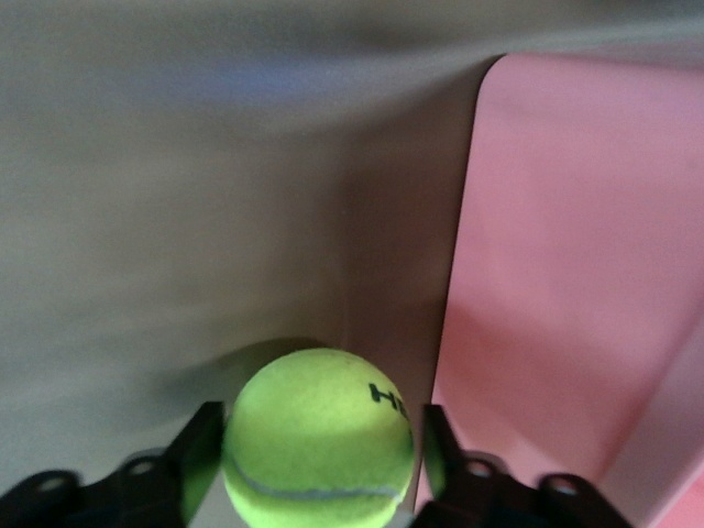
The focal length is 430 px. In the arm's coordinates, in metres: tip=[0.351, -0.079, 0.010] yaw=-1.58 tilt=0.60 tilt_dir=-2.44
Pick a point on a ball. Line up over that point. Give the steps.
Ball: pixel (319, 441)
Where the gripper would land: (308, 383)
Gap right in the image ≈ -0.012 m, after correcting for the viewing angle (in raw pixels, the point is right of the landing spot)
Gap up in the image ≈ 0.029 m, after correcting for the viewing angle (in raw pixels, the point is below the landing spot)
Image right, in the arm's axes = (cos(yaw), sin(yaw)) = (cos(-1.58), sin(-1.58)) = (-0.009, -1.000)
Image up, in the arm's axes = (-sin(yaw), cos(yaw)) = (1.000, -0.009)
Move = gap right × image right + gap up × image up = -0.012 × (-0.009, -1.000) + 0.029 × (1.000, -0.009) = (0.029, 0.012) m
Goal = tip + move = (0.351, -0.079) + (0.029, 0.012) = (0.380, -0.067) m
Length of the move = √(0.029² + 0.012²) = 0.031 m
Lined up already (within 0.02 m)? 0.031 ≥ 0.02, so no
